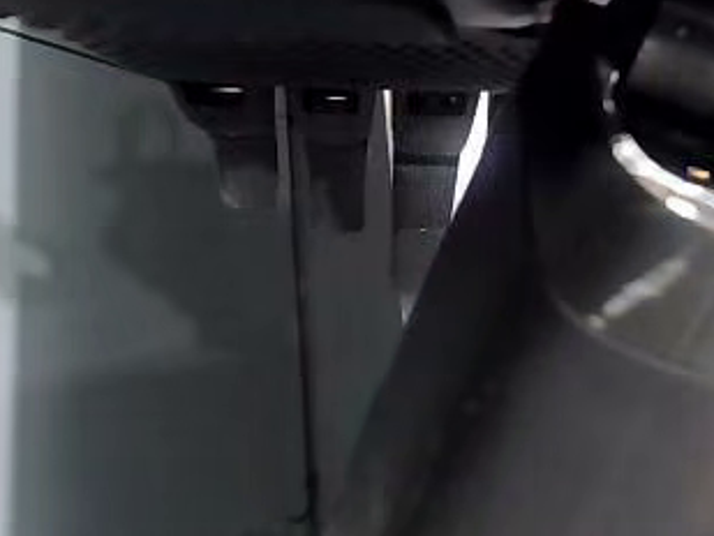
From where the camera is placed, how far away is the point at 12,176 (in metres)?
0.499

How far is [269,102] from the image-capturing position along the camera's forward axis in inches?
5.05

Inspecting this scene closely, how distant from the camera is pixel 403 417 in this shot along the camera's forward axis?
0.091 m

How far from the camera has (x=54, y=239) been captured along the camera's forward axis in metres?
0.514

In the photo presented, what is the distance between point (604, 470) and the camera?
0.075 m

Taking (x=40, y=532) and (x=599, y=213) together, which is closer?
(x=599, y=213)

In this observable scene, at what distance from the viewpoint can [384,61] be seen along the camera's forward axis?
85 mm

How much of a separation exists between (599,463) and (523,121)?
0.037 meters

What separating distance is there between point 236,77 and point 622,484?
0.232 feet

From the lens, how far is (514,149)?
7.0 cm

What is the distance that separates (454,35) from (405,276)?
0.289 ft

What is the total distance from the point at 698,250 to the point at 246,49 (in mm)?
57

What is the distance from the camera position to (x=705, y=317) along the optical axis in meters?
0.063

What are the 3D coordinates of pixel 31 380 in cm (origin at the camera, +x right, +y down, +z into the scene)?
(-21.3, 7.2, 49.2)

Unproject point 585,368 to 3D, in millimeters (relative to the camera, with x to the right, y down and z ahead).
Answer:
(23, 10, 68)

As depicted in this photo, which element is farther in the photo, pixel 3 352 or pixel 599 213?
pixel 3 352

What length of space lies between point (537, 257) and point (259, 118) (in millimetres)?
82

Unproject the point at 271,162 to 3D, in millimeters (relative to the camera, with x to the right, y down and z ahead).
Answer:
(-19, -24, 159)

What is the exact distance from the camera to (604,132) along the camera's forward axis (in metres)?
0.062

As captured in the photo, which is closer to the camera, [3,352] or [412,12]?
[412,12]
